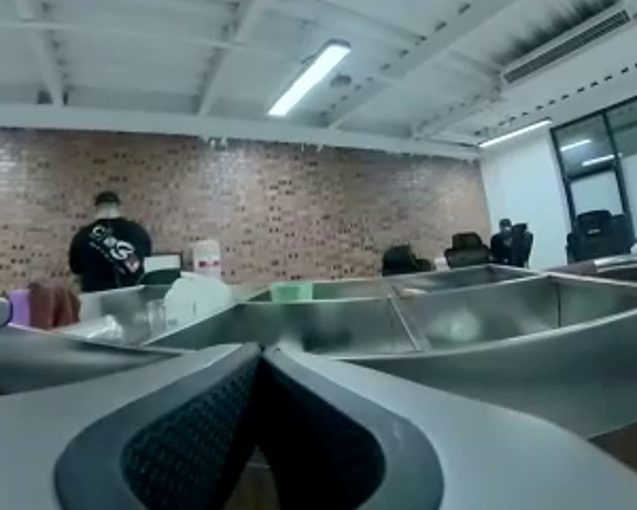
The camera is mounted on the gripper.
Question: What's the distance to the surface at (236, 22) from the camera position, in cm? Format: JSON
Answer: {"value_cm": 243.0}

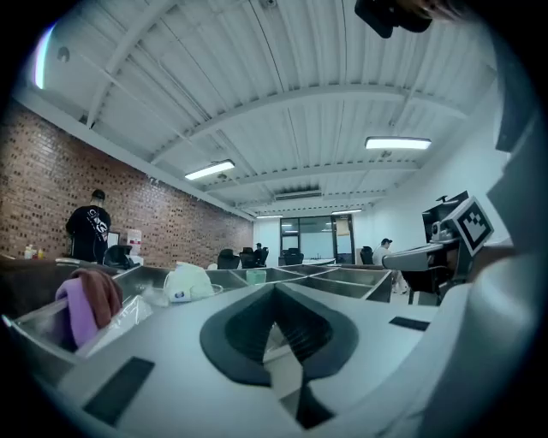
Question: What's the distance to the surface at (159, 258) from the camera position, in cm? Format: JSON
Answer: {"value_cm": 281.2}

